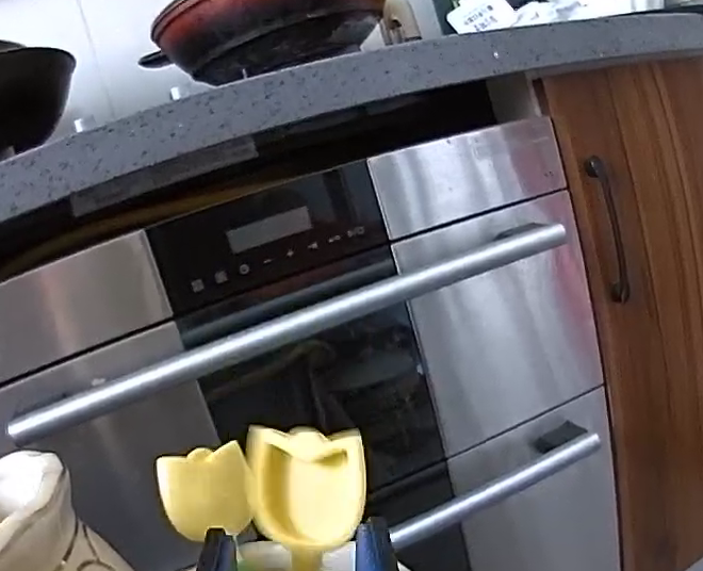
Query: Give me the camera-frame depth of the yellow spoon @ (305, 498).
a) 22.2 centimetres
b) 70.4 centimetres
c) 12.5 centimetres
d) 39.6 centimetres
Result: c)
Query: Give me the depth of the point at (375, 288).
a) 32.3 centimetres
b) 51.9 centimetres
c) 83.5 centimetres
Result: b)
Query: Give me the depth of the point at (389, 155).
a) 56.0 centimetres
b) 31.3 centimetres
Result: a)
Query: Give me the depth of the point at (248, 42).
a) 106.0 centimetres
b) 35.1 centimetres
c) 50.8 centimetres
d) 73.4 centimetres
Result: d)
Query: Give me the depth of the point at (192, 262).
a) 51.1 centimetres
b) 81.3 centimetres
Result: a)
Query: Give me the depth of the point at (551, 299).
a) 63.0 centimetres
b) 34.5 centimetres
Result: a)
